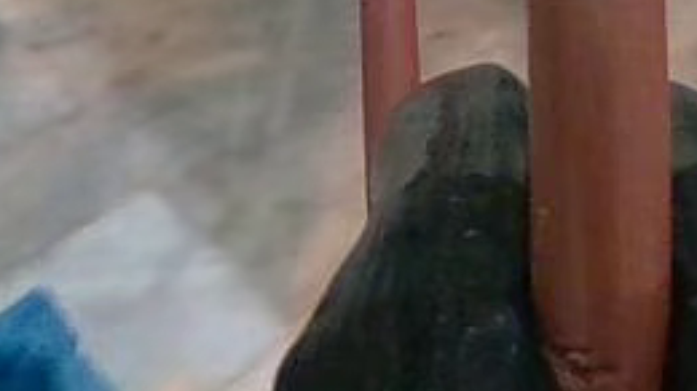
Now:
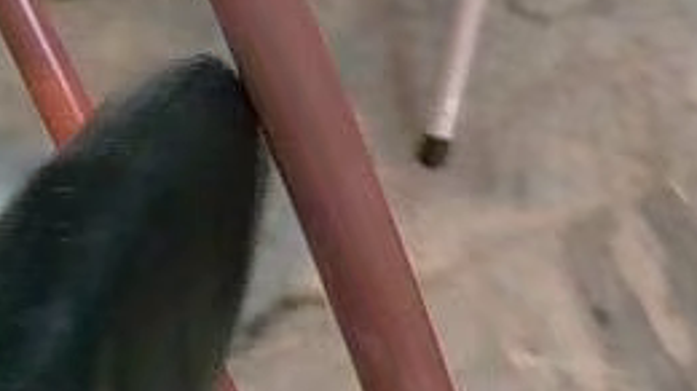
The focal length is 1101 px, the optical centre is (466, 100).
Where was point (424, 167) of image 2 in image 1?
hidden
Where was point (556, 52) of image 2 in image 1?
out of view
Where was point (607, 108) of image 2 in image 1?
out of view
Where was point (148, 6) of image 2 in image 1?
out of view
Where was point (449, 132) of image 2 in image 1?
out of view
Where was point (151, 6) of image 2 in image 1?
out of view
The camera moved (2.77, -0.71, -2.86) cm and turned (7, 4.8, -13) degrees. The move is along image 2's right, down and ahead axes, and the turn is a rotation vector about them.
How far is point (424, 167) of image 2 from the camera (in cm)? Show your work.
Same point in image 1: hidden, so can't triangulate
Depth: about 103.7 cm
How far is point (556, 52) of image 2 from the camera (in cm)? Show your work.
Same point in image 1: out of view, so can't triangulate
Depth: about 117.2 cm
